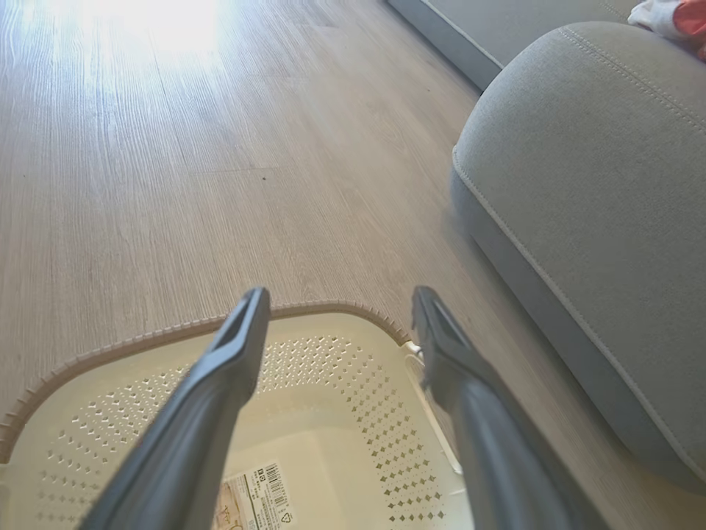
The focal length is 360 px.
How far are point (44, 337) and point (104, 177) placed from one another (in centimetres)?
25.1

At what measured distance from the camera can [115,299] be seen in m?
0.417

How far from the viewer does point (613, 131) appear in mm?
366

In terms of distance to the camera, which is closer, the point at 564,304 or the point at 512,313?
the point at 564,304

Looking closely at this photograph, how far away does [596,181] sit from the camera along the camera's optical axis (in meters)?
0.386

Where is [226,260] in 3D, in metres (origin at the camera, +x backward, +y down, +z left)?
(-0.486, -0.006, 0.173)

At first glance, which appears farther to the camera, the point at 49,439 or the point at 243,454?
the point at 243,454

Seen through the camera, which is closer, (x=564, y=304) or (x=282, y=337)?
(x=282, y=337)

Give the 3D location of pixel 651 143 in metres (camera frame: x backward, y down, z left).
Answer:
(-0.343, -0.120, -0.295)

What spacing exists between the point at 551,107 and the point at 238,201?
44.3 centimetres

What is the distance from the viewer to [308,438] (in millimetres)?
376

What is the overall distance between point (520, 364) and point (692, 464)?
0.671 feet

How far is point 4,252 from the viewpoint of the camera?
0.411 m

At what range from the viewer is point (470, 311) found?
1.799 ft

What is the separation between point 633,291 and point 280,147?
1.875ft

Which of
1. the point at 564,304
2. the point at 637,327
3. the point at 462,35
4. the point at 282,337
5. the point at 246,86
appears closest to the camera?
the point at 282,337

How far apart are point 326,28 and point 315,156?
0.623 metres

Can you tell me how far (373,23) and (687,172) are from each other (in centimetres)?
112.6

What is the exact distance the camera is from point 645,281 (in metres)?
0.364

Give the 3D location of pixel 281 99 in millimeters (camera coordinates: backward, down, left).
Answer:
(-750, -353, 154)

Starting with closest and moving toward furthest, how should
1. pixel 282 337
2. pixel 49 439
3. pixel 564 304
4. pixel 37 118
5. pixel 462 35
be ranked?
pixel 49 439
pixel 282 337
pixel 564 304
pixel 37 118
pixel 462 35

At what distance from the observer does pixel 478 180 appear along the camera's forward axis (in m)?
0.524

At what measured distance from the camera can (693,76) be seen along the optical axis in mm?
344
